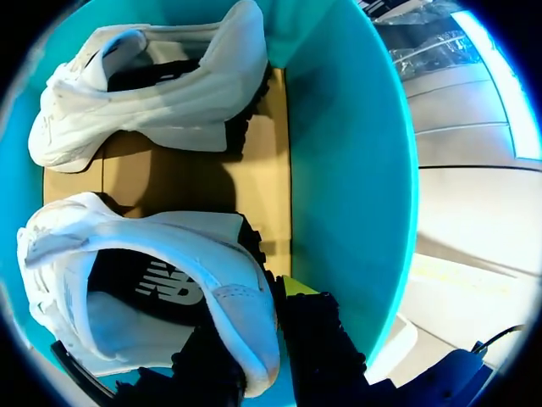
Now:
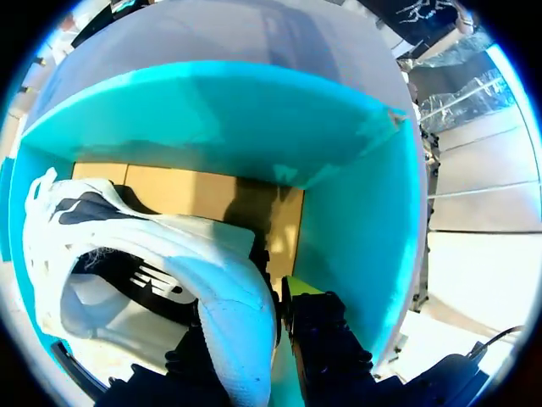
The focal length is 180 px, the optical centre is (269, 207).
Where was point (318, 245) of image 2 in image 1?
[310, 78]
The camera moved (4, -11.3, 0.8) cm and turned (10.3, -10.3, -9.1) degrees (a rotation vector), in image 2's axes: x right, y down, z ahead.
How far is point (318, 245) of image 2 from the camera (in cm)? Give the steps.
In image 1: (310, 78)
Lens distortion: too large to triangulate
Depth ≈ 13.0 cm
